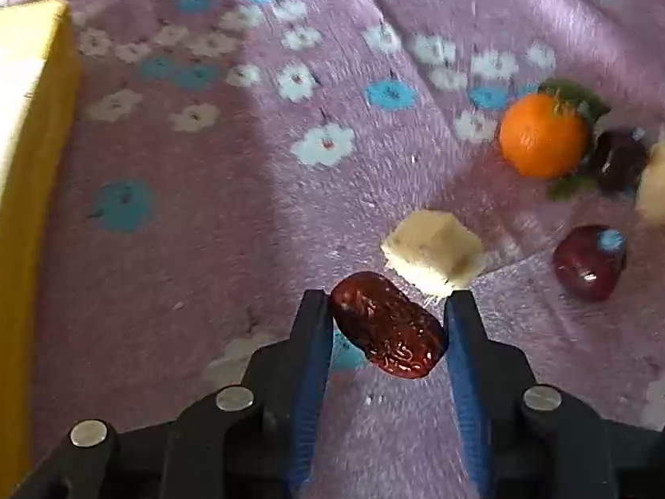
If someone blew on the orange located at (544, 139) from the side facing away from the middle of the photo, which way would it drift in the image, right or left?
left

If this photo were rotated 90 degrees clockwise, would the orange located at (544, 139) end up nearer the top or bottom?
bottom

